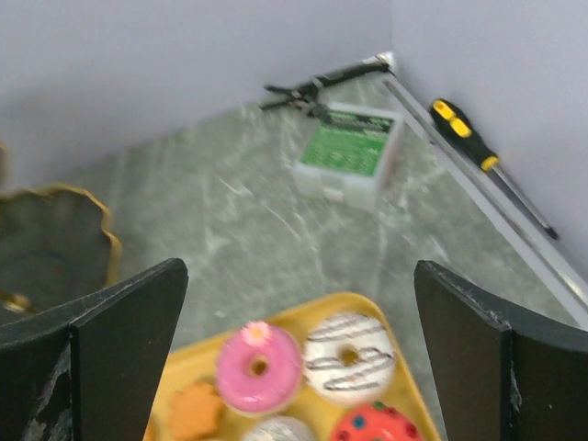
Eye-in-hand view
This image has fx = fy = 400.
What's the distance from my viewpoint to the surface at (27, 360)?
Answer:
About 69 millimeters from the camera.
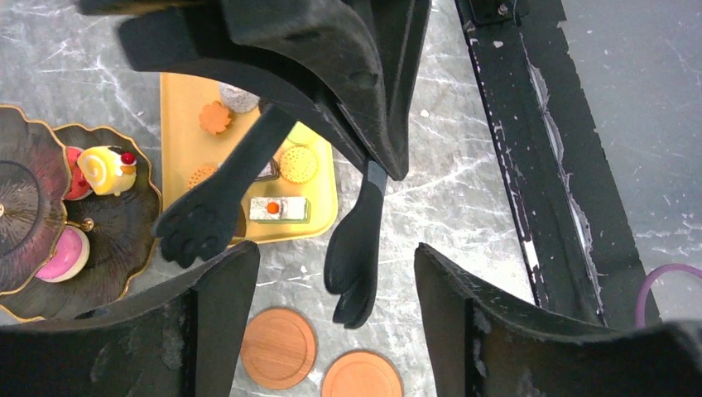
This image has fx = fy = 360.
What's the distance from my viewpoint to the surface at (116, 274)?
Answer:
About 430 millimeters from the camera.
